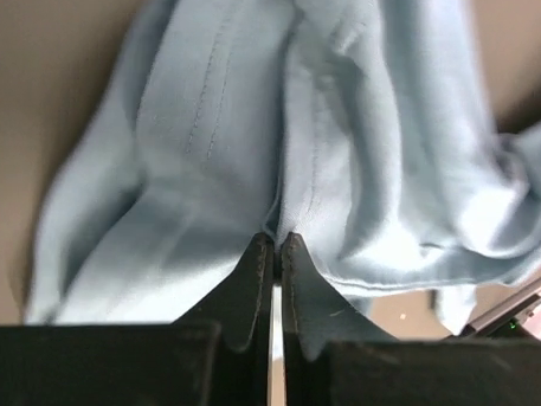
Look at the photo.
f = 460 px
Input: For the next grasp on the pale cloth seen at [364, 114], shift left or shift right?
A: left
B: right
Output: B
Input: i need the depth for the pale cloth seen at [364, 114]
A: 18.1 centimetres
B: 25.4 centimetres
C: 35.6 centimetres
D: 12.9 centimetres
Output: A
